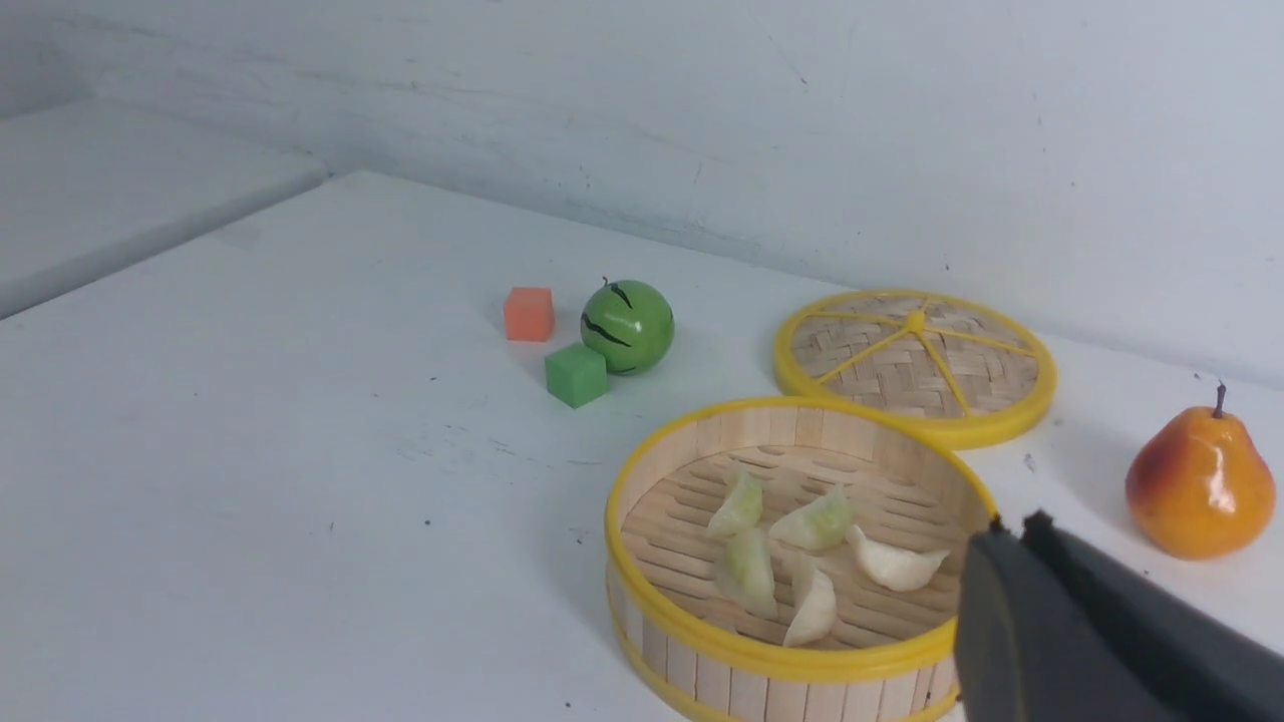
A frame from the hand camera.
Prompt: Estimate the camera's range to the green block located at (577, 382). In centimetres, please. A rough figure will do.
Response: 70

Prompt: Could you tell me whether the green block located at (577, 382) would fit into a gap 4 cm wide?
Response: No

